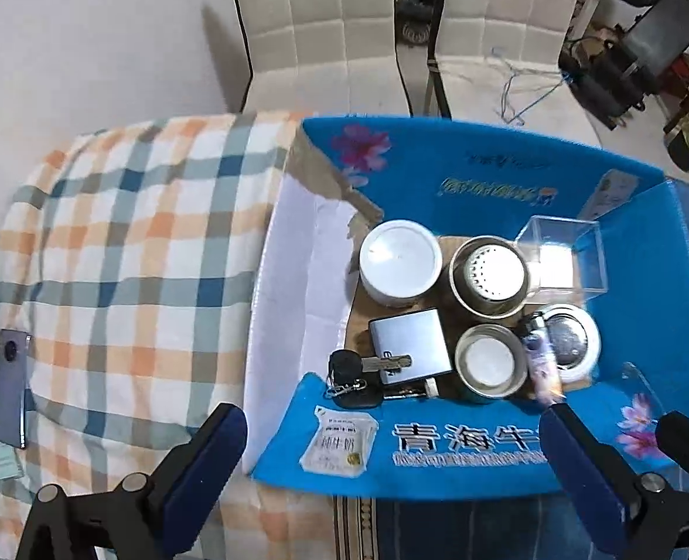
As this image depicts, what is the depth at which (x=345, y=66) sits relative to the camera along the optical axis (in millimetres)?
875

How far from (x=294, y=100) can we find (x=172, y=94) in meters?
0.34

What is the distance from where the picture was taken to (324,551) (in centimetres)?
24.8

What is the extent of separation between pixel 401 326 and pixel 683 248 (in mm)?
255

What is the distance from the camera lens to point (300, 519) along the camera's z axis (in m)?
0.26

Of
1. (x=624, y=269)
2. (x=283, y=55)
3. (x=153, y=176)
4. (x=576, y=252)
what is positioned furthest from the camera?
(x=283, y=55)

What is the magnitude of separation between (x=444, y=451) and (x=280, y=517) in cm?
16.1

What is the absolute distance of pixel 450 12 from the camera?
728 mm

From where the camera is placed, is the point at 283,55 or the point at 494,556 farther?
the point at 283,55

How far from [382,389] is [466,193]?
0.594 feet

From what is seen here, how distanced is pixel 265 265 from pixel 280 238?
0.084 feet

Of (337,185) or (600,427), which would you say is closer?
(600,427)

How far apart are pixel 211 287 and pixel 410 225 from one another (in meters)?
0.20

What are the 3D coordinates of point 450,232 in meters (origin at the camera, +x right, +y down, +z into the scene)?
(0.100, -0.046, 0.332)

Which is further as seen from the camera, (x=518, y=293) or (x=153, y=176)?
(x=153, y=176)

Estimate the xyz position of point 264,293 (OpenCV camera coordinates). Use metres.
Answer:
(-0.051, 0.008, 0.223)

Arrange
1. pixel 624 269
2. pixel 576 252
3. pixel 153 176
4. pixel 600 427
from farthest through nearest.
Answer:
pixel 153 176, pixel 576 252, pixel 624 269, pixel 600 427

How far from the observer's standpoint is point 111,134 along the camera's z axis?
41.8 cm

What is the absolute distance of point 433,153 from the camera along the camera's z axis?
267mm

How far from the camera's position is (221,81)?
3.367ft

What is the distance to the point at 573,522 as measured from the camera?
234 mm

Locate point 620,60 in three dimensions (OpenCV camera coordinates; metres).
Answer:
(1.198, -1.046, 1.049)

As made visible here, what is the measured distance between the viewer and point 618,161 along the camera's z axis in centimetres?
22.9
